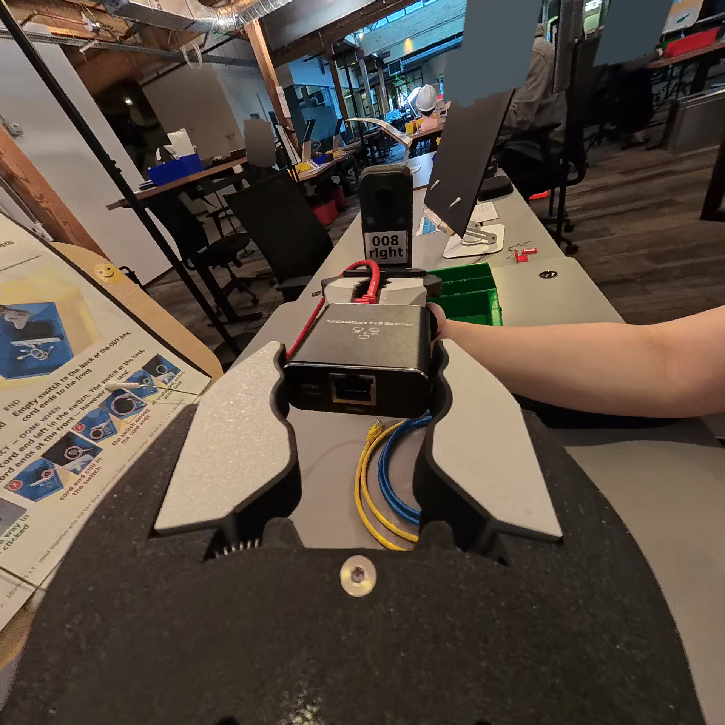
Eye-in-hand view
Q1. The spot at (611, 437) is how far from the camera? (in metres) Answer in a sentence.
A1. The spot at (611, 437) appears at a camera distance of 0.345 m.

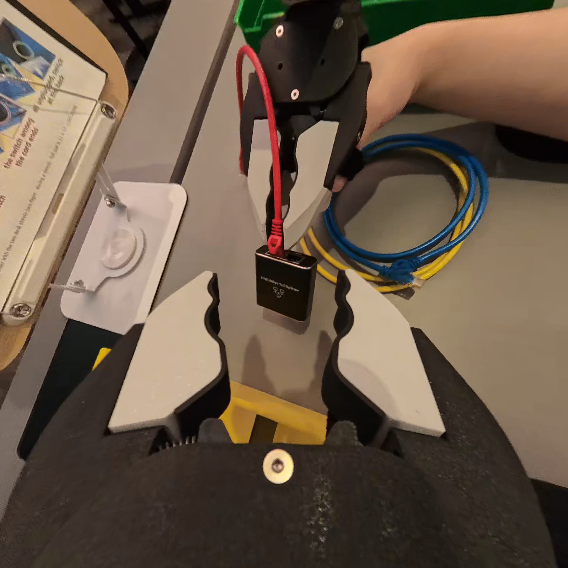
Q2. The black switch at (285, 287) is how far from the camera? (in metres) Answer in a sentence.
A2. The black switch at (285, 287) appears at a camera distance of 0.214 m.

